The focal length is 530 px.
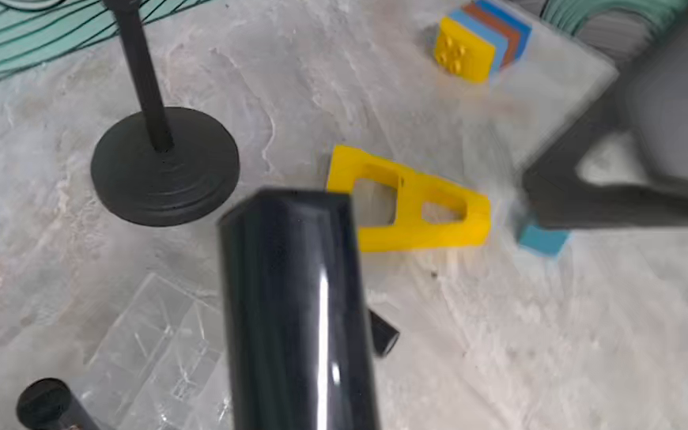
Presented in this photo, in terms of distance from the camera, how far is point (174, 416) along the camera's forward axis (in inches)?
11.67

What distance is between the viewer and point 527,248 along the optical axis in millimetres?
404

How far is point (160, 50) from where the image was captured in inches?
20.40

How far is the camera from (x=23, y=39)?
0.504 metres

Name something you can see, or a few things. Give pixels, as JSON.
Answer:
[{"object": "glossy black lipstick", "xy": [308, 418]}, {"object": "cap", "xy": [290, 305]}]

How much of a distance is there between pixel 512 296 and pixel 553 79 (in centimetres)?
26.1

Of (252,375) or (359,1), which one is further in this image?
(359,1)

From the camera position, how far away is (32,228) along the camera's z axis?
37.4 centimetres

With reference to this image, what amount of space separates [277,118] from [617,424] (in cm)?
33.5

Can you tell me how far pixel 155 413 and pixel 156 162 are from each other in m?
0.177

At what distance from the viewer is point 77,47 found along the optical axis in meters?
0.540

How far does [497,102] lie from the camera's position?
514 mm

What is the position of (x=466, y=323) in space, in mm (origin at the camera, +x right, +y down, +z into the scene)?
(82, 71, 357)

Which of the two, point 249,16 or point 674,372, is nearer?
point 674,372

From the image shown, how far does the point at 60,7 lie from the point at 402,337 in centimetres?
43.5

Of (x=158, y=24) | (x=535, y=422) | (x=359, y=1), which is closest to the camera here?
(x=535, y=422)

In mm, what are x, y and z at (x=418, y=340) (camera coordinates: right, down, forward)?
(48, 79, 345)

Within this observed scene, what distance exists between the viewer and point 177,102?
0.474 metres
